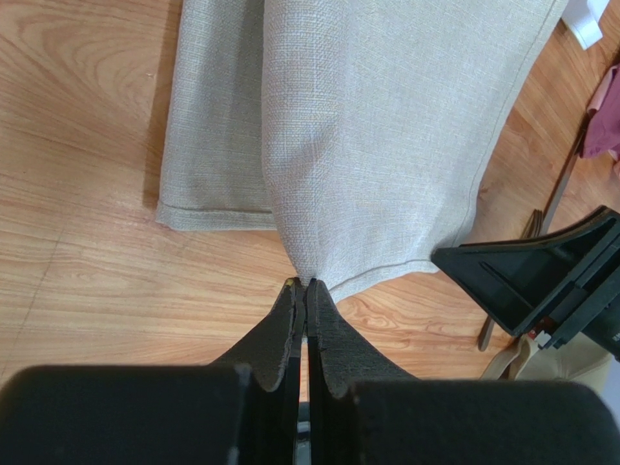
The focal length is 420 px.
> depth of the point at (167,247)
Answer in cm.
20.5 cm
> Tell me which of the point at (227,358) and the point at (484,79) sits nearer to the lens.
the point at (227,358)
> For this image, is the point at (537,324) less than 50 cm away from the camera? (Y/N)
Y
> What's the camera depth reading for the point at (5,62)? Answer in cm.
14.2 cm
> The point at (227,358) from the point at (5,62), distance? Answer in cm.
13.6 cm
> Give me the depth of the point at (607,157). Answer in cm.
48.1 cm
